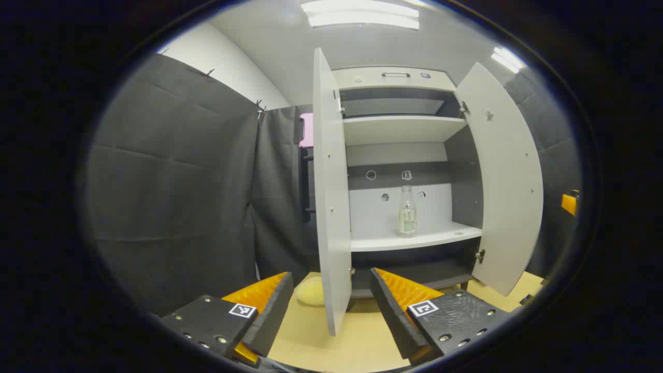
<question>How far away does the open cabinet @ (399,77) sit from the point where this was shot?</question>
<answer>The open cabinet @ (399,77) appears at a camera distance of 48.1 centimeters.</answer>
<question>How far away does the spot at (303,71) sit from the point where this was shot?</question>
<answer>The spot at (303,71) appears at a camera distance of 202.2 centimeters.</answer>
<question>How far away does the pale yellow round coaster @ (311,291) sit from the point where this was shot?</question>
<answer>The pale yellow round coaster @ (311,291) appears at a camera distance of 58.7 centimeters.</answer>
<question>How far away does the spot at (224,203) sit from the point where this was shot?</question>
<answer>The spot at (224,203) appears at a camera distance of 84.0 centimeters.</answer>
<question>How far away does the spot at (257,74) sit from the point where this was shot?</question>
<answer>The spot at (257,74) appears at a camera distance of 178.9 centimeters.</answer>
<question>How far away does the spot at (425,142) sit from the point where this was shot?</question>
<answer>The spot at (425,142) appears at a camera distance of 72.2 centimeters.</answer>
